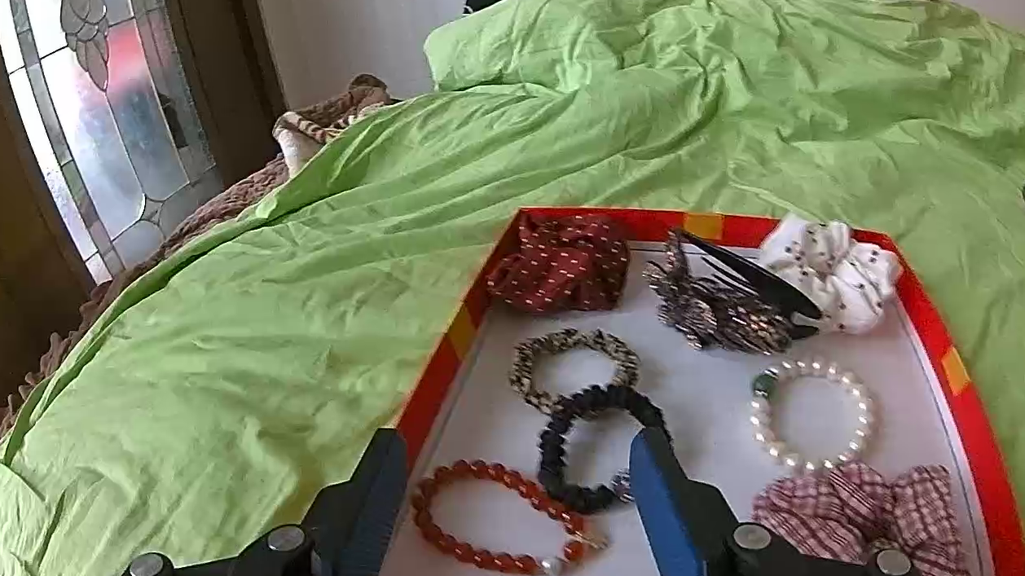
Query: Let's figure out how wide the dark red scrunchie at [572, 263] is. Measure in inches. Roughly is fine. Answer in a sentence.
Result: A gripper closing on the dark red scrunchie at [572, 263] needs an opening of about 3 in.
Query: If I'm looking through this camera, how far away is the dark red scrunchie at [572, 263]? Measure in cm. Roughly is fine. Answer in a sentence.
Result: The distance between the lens and the dark red scrunchie at [572, 263] is 27 cm.
